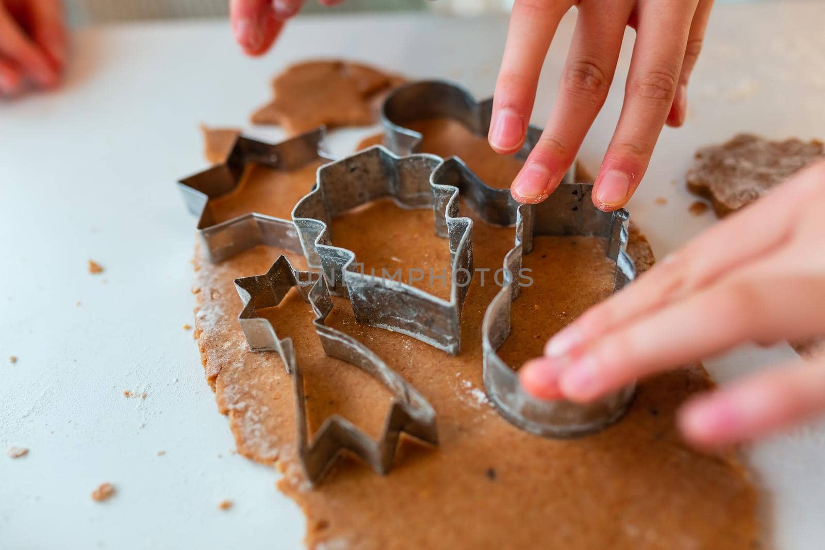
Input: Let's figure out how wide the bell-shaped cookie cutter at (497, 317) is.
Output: 36 mm
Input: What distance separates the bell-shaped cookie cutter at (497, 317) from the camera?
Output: 196 mm
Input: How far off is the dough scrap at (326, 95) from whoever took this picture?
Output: 301 mm
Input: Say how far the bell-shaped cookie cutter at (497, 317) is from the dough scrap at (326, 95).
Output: 135 mm
